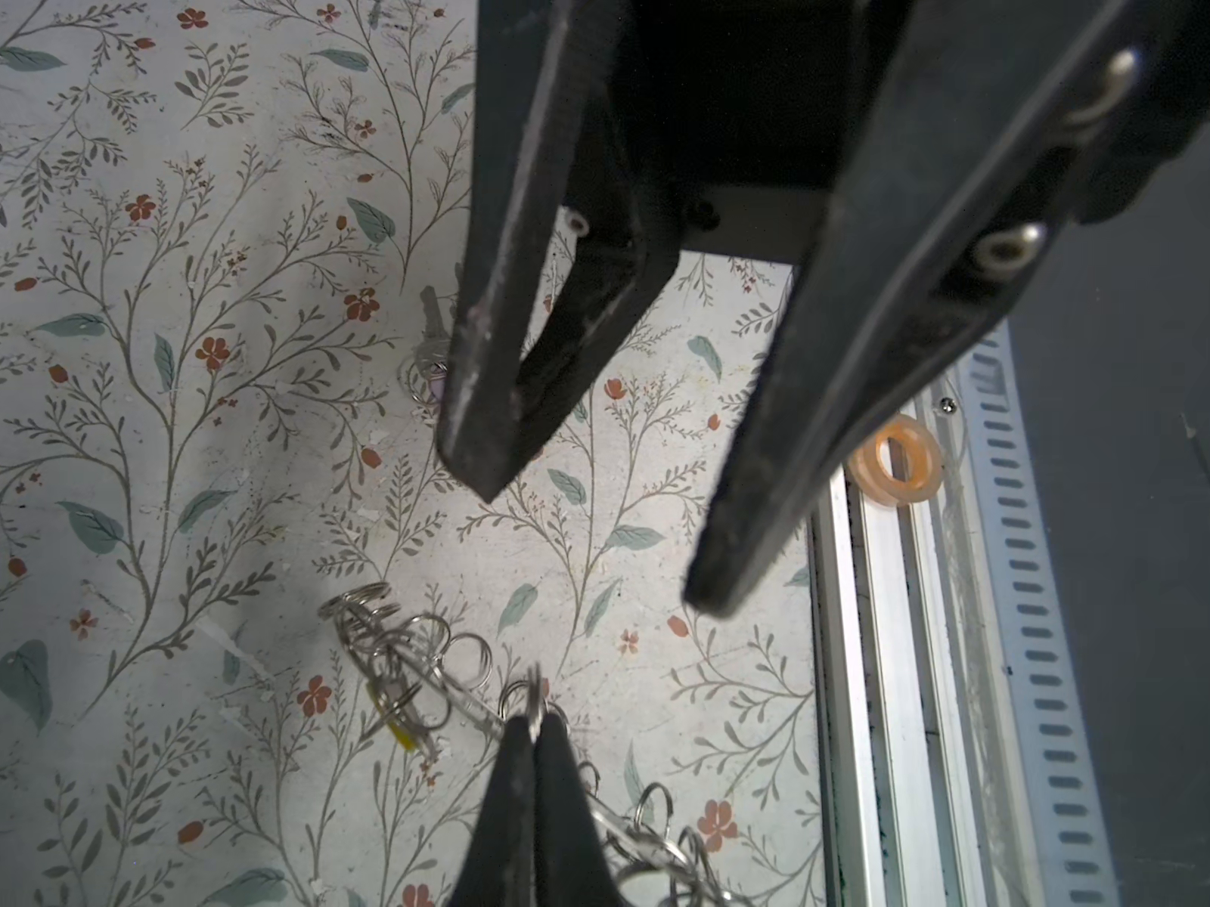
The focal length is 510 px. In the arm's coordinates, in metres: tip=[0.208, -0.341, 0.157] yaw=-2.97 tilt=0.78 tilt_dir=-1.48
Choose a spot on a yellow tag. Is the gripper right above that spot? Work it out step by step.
Yellow tag: at (399, 725)
Where the gripper would land: (499, 678)
Error right in the picture ≈ -0.044 m
Error up in the picture ≈ -0.018 m
Picture right, in the arm's axes = (cos(yaw), sin(yaw)) = (cos(-2.97), sin(-2.97)) = (-0.985, -0.171)
Picture up, in the arm's axes = (-sin(yaw), cos(yaw)) = (0.171, -0.985)
Move = error right * picture right + error up * picture up = -0.044 * (-0.985, -0.171) + (-0.018) * (0.171, -0.985) = (0.040, 0.025) m
Goal = tip + move = (0.208, -0.341) + (0.040, 0.025) = (0.248, -0.316) m
Distance to move = sqrt(0.040^2 + 0.025^2) = 0.047 m
Lined up (within 0.02 m)? 0.047 >= 0.02, so no
